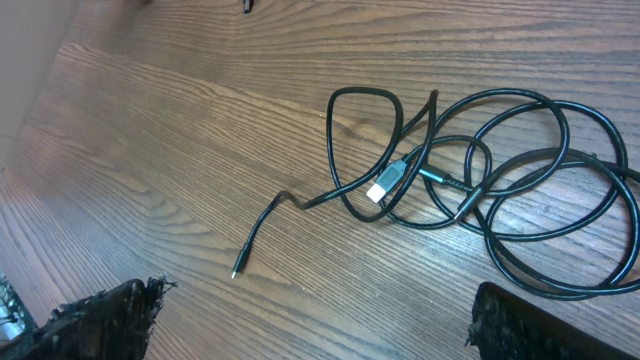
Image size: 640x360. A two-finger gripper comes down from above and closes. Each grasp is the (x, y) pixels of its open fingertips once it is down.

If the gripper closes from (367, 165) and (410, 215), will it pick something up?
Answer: Yes

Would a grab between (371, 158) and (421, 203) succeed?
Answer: Yes

